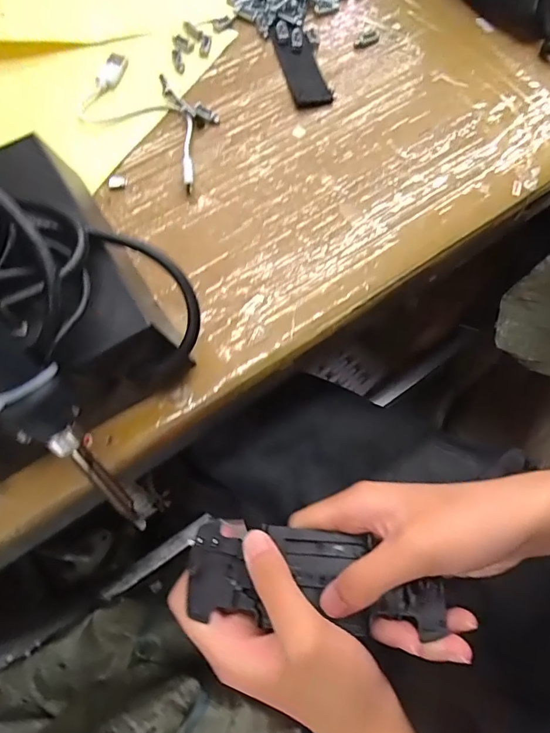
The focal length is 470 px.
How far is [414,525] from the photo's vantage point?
218mm

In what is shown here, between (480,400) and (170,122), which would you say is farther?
(480,400)

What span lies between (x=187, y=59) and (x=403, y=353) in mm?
672

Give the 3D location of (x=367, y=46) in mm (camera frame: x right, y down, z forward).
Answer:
(64, -223, 327)

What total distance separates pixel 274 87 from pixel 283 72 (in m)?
0.015

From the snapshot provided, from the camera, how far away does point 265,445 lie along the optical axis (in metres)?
0.426

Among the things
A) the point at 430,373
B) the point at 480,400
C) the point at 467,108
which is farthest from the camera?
the point at 430,373

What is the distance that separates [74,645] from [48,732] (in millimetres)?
99

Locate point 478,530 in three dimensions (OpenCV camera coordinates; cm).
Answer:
(9.4, 7.6, 21.7)

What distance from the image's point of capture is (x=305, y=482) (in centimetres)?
42.0

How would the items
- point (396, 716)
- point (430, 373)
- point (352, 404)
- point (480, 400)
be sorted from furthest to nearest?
1. point (430, 373)
2. point (480, 400)
3. point (352, 404)
4. point (396, 716)

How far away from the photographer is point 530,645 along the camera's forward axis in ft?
0.915

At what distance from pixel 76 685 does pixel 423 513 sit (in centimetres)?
69.5

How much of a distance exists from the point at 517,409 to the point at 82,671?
789 millimetres

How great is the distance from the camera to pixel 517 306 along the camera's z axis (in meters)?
0.554

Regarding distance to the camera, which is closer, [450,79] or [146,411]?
[146,411]

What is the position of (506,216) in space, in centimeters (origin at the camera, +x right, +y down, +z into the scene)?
(14.4, -9.3, 29.2)

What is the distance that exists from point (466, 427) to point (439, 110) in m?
0.636

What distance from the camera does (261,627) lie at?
8.89 inches

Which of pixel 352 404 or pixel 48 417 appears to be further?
pixel 352 404

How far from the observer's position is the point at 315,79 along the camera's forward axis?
319mm

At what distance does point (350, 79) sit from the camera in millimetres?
314

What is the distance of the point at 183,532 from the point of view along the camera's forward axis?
2.599 ft
